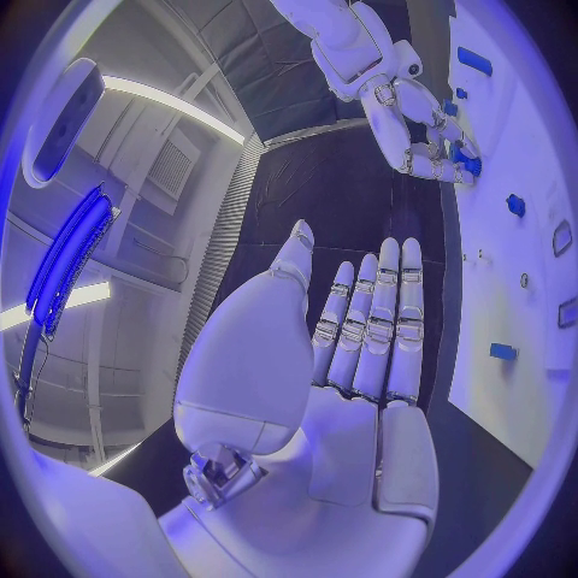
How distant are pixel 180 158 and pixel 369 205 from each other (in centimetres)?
200.7

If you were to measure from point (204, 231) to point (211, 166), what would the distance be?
82.9cm

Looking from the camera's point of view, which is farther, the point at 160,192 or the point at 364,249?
the point at 160,192

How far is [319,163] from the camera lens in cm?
95.6

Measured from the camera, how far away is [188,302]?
1.386 m

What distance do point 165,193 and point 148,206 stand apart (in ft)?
0.760

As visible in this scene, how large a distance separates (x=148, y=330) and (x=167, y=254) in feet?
2.279

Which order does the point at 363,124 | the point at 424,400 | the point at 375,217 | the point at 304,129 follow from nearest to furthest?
the point at 424,400
the point at 375,217
the point at 363,124
the point at 304,129

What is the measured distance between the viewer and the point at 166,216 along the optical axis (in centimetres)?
147.2

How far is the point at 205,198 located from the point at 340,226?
1.606 m

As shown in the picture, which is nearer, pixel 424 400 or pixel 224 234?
pixel 424 400

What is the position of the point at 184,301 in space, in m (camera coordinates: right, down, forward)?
(-1.043, 0.086, 1.413)

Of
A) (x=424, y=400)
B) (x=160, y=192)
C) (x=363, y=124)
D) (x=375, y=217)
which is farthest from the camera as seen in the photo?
(x=160, y=192)

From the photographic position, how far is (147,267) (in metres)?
1.332

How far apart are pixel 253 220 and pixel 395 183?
0.951m

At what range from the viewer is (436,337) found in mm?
474

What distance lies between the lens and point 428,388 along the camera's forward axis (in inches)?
17.71

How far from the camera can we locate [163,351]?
1.357 m

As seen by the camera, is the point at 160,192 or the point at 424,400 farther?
the point at 160,192

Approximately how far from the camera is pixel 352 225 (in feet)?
2.507

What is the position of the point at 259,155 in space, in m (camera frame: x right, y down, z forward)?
(-0.300, -1.024, 1.345)

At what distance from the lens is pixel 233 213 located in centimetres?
134.1

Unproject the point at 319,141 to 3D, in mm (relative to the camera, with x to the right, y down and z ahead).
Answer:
(208, -873, 1004)
